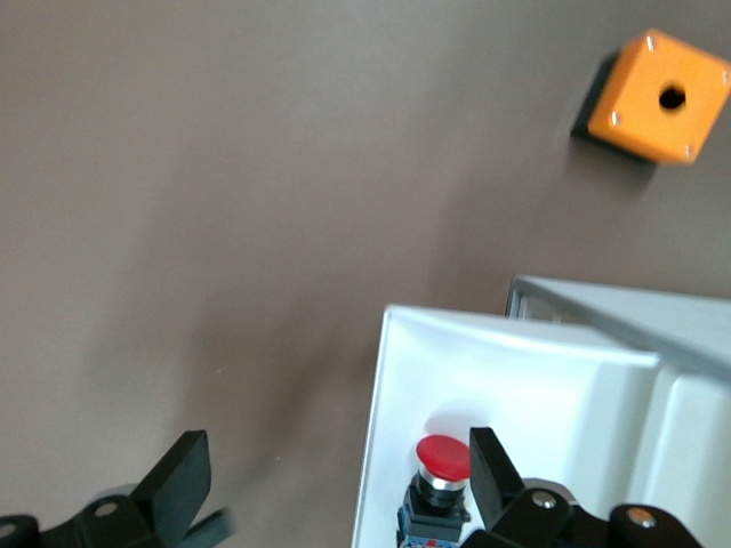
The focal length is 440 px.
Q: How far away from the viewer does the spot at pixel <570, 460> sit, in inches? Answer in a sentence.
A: From the lens, the spot at pixel <570, 460> is about 11.3 inches away.
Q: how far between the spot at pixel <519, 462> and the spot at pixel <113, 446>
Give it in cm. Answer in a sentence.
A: The Euclidean distance from the spot at pixel <519, 462> to the spot at pixel <113, 446> measures 39.3 centimeters.
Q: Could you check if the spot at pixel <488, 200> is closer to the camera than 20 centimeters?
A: No.
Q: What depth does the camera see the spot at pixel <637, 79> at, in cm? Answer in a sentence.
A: Along the camera's viewing axis, the spot at pixel <637, 79> is 33.1 centimeters out.
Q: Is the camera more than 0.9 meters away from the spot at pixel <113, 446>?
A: No.
